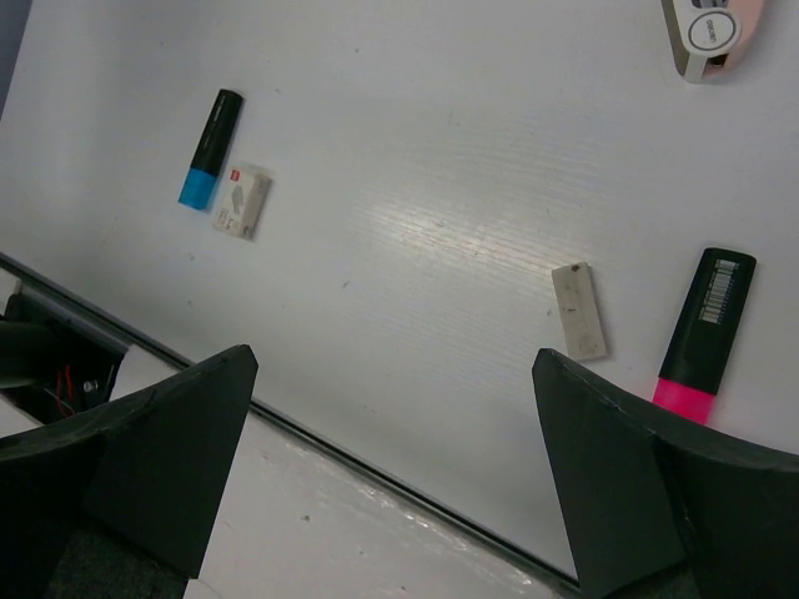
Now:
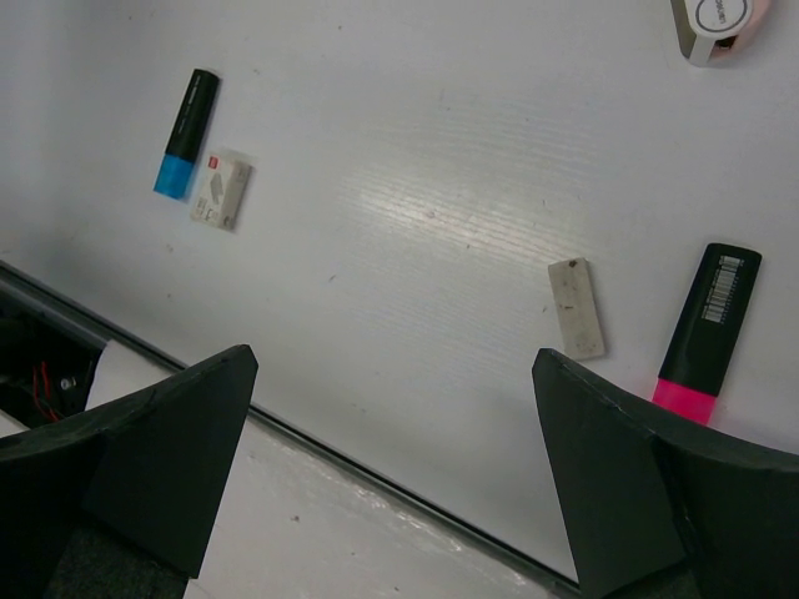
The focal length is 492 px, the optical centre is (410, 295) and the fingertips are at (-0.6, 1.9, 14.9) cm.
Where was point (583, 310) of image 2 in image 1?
[585, 313]
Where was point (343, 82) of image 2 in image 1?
[359, 101]
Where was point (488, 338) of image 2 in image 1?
[494, 341]
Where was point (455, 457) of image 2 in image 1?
[461, 458]
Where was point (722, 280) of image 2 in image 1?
[718, 282]
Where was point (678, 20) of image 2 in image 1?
[673, 41]
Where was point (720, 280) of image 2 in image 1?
[717, 282]
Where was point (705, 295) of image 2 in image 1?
[703, 297]
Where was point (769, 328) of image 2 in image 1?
[765, 329]
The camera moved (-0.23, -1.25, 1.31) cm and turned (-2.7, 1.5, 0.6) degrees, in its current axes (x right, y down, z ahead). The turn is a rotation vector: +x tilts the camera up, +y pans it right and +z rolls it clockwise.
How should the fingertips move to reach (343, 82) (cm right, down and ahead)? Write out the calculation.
Same point in image 1: (359, 101)
Lens distortion: small
With the camera's turn undone = (359, 101) rotated by (2.7, -1.5, -0.6) degrees = (343, 74)
Shift in y = 74 - 82 = -8 px, too small to triangulate
Depth by eye ≈ 34.4 cm
Right of the camera = (x - centre x) × depth / focal length = (343 - 410) × 34.4 / 492 = -4.7 cm
Down from the camera = (y - centre y) × depth / focal length = (82 - 295) × 34.4 / 492 = -14.9 cm
Offset = (right, down, depth) - fingertips = (-4.7, -14.9, 34.4) - (-0.6, 1.9, 14.9) = (-4.1, -16.8, 19.5) cm
Between the fingers? no
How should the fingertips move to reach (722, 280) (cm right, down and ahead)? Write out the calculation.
Same point in image 1: (718, 282)
Lens distortion: small
With the camera's turn undone = (718, 282) rotated by (2.7, -1.5, -0.6) degrees = (701, 256)
Shift in y = 256 - 280 = -24 px
Pixels from centre = 256 - 295 = -39 px
Depth = (focal length × move down - pixels from centre × move ahead) / shift = (492 × (-1.25) - (-39) × 1.31) / (-24) = (-615 - (-51.09)) / (-24) = -563.91 / (-24) = 23.5 cm
Right of the camera ≈ 15.1 cm
Down from the camera ≈ -0.8 cm
Offset = (right, down, depth) - fingertips = (15.1, -0.8, 23.5) - (-0.6, 1.9, 14.9) = (15.7, -2.7, 8.6) cm
Between the fingers? no
